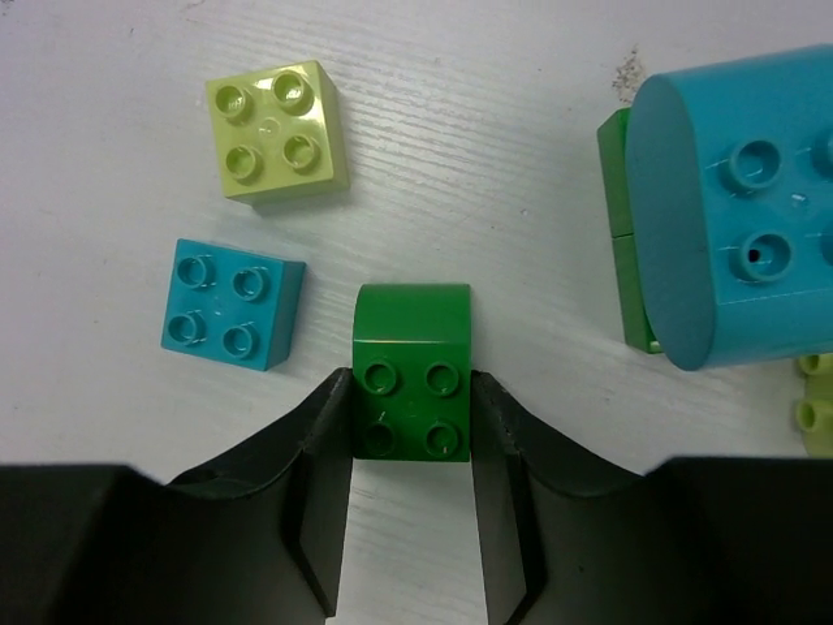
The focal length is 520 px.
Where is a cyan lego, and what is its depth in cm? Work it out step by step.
Pixel: (234, 304)
Edges: (168, 294), (294, 319)
Span in pixels = √((294 − 168)² + (319 − 294)²) = 128 px
Real span ≈ 3.5 cm
Distance = focal length × real span ÷ span in pixels = 520 × 3.5 ÷ 128 = 14.2 cm
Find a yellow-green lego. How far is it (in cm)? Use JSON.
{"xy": [277, 129], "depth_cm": 13.4}
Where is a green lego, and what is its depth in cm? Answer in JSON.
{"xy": [411, 370], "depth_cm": 13.4}
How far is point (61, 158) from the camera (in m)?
0.16
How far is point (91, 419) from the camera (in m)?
0.17
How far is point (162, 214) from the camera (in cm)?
15.8
